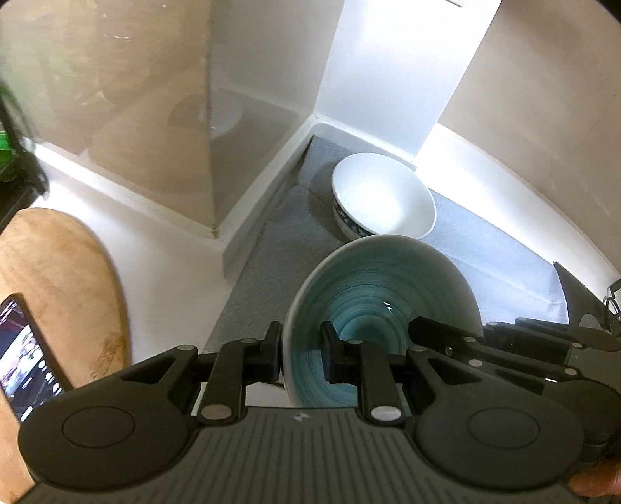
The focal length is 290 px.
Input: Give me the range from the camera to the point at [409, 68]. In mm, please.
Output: The camera is 246 mm from the point at [409, 68].
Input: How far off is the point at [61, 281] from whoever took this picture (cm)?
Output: Around 20.0 cm.
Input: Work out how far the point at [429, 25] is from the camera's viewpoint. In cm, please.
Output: About 19.7 cm.
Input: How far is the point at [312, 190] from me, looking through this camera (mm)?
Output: It's about 318 mm away.
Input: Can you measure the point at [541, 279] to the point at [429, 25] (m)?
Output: Approximately 0.400 m.
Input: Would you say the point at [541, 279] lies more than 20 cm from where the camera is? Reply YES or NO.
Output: YES
